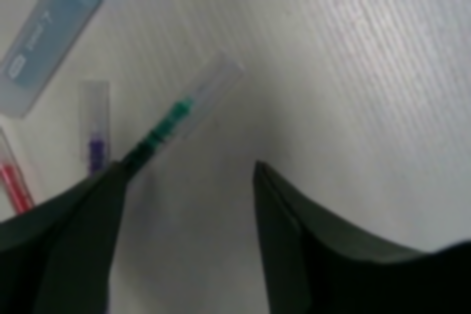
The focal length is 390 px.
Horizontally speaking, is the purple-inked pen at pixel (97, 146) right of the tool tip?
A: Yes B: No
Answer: B
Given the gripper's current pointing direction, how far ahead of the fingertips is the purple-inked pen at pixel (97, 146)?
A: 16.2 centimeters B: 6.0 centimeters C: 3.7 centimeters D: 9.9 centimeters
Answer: C
